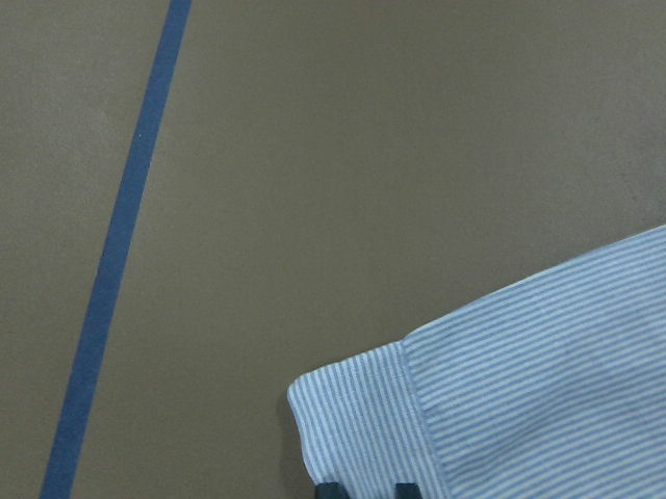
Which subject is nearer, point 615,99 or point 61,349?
point 61,349

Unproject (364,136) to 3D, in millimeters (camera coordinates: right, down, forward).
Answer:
(13, -50, 209)

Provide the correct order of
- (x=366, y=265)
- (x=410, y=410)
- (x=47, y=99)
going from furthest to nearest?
(x=47, y=99)
(x=366, y=265)
(x=410, y=410)

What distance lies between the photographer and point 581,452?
0.16 m

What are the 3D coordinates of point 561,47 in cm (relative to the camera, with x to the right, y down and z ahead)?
(10.6, -9.6, 22.5)

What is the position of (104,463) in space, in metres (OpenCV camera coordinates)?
(-0.079, 0.073, 0.167)

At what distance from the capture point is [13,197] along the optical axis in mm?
199

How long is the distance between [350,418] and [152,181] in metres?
0.12

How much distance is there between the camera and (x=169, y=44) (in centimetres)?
22.4

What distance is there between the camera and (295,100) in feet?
0.70

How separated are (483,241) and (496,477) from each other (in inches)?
3.38

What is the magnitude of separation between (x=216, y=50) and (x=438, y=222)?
5.09 inches

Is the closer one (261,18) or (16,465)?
(16,465)

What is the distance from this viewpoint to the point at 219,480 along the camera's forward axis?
0.17 metres

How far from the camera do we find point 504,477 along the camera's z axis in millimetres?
156

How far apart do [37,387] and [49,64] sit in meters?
0.14

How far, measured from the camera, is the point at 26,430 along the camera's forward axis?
0.17m

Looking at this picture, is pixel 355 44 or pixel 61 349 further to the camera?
pixel 355 44

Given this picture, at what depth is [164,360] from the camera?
17.8 centimetres

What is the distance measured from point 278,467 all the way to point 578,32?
0.23m

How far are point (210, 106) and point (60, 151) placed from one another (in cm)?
6.6

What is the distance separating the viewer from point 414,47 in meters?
0.22

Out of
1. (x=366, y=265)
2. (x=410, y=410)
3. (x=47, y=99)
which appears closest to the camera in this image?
(x=410, y=410)
